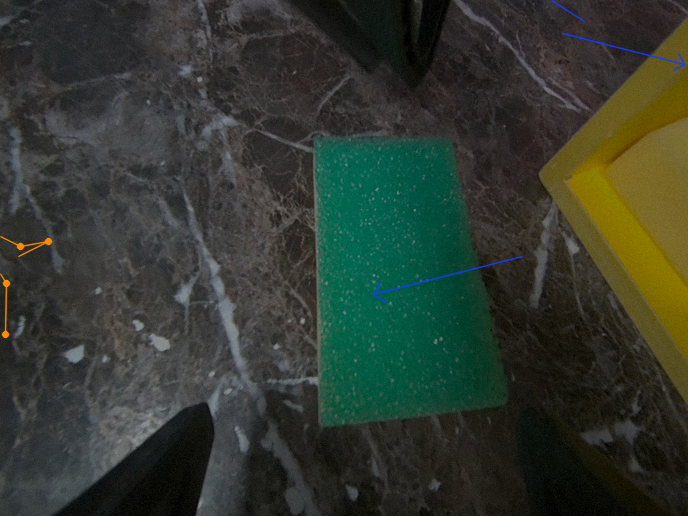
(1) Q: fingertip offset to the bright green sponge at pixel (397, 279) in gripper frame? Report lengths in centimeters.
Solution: 1.8 cm to the right, 0.8 cm up and 6.2 cm forward
